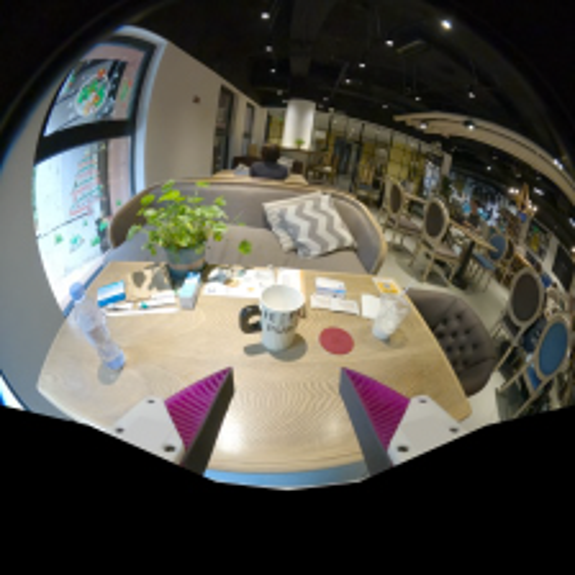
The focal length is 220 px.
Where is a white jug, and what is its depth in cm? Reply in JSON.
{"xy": [278, 317], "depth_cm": 42.9}
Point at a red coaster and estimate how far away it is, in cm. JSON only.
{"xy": [337, 340], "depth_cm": 54.8}
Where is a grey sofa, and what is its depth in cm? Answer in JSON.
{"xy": [245, 227], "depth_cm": 159.8}
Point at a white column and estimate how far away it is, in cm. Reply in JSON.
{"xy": [299, 121], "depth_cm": 409.6}
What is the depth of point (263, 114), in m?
4.723
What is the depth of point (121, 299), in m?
0.533
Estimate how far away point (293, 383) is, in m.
0.432
